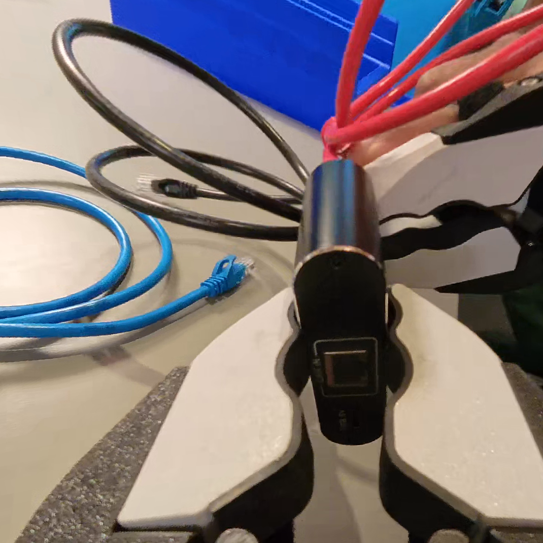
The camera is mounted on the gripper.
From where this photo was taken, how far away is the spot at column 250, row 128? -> About 43.9 centimeters.
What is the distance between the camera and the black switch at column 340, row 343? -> About 10.0 centimeters.
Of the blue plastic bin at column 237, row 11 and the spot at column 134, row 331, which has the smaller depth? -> The spot at column 134, row 331.
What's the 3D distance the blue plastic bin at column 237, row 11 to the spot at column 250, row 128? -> About 11.2 centimeters.
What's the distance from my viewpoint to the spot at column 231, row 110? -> About 45.8 centimeters.
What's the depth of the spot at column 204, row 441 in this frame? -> About 7.5 centimeters.
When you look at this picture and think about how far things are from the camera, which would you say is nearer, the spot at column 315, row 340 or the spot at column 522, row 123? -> The spot at column 315, row 340.
